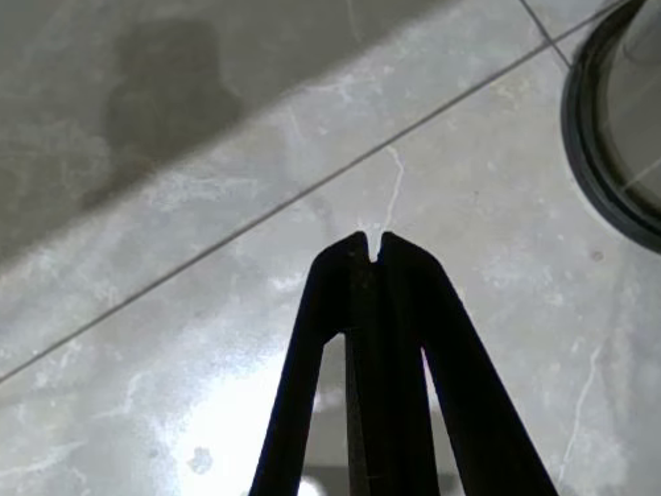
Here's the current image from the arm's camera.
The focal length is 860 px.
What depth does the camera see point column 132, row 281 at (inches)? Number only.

26.4

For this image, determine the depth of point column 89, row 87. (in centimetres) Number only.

70.8

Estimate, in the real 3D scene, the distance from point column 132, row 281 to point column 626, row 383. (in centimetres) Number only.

39.1

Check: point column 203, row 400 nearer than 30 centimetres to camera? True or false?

False

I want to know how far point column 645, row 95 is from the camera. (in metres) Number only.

0.608

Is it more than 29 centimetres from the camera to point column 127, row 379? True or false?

True

